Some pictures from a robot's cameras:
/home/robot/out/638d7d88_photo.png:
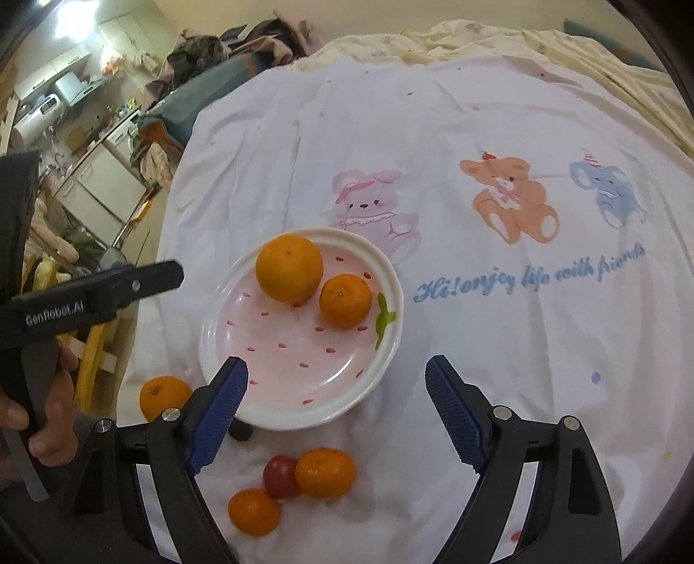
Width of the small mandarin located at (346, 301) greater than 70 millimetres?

no

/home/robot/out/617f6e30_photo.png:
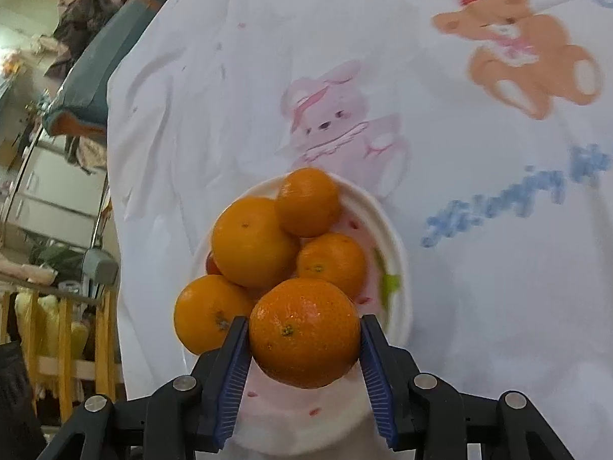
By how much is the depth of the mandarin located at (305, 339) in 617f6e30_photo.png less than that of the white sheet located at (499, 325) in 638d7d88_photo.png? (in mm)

83 millimetres

